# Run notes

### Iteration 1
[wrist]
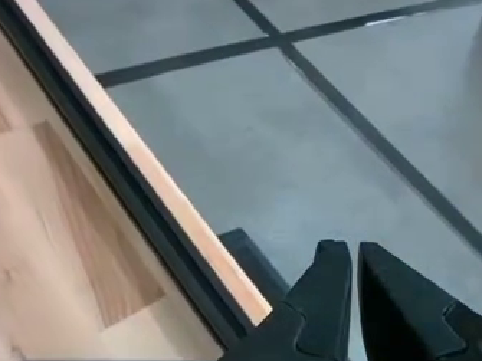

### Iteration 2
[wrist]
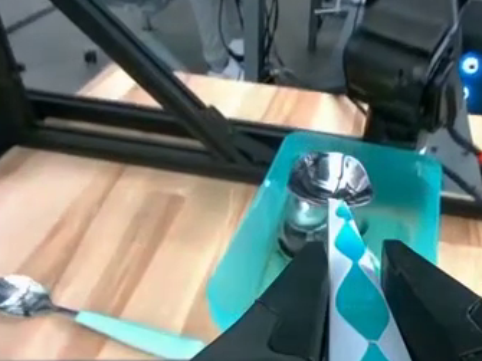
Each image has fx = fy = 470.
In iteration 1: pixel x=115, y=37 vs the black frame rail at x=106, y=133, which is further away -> Pixel x=115, y=37 is further away.

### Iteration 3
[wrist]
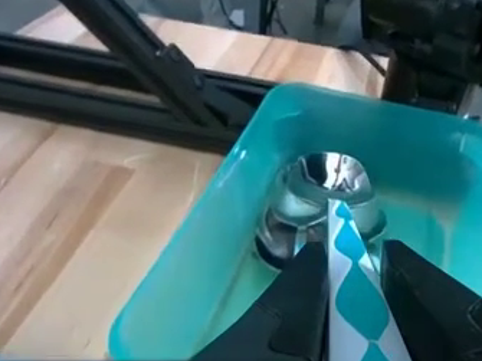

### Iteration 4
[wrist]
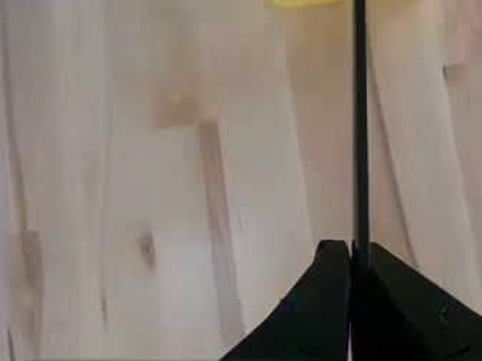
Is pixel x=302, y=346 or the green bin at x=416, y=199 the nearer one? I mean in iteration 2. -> Pixel x=302, y=346 is closer.
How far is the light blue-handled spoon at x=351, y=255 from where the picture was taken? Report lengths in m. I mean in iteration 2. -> It's about 0.096 m away.

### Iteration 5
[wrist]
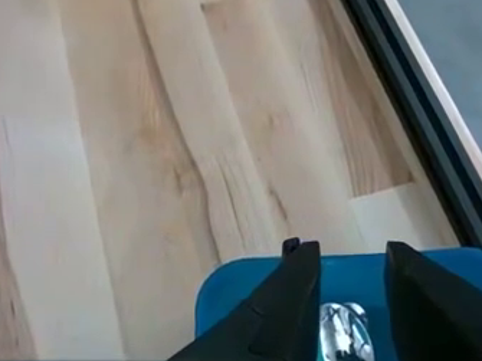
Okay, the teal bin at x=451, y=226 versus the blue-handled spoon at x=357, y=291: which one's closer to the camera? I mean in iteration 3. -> The blue-handled spoon, I think.
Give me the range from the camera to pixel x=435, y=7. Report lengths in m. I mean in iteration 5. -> Estimated at 1.440 m.
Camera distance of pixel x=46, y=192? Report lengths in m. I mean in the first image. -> 0.344 m.
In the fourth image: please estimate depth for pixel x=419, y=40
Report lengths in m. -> Close to 0.257 m.
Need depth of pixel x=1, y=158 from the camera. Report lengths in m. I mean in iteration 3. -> Somewhere near 0.324 m.
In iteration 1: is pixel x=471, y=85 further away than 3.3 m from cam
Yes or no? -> no
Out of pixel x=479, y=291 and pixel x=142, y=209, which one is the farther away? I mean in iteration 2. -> That would be pixel x=142, y=209.
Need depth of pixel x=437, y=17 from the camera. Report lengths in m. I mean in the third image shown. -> Pixel x=437, y=17 sits about 0.216 m away.
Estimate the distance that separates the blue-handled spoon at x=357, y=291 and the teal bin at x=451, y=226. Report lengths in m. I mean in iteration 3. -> Somewhere around 0.204 m.
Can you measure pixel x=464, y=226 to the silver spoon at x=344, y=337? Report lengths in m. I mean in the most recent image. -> About 0.095 m apart.
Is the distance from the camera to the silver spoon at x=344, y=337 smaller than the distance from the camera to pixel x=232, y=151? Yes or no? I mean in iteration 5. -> yes
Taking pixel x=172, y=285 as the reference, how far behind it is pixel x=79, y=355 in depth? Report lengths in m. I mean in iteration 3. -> Approximately 0.038 m.
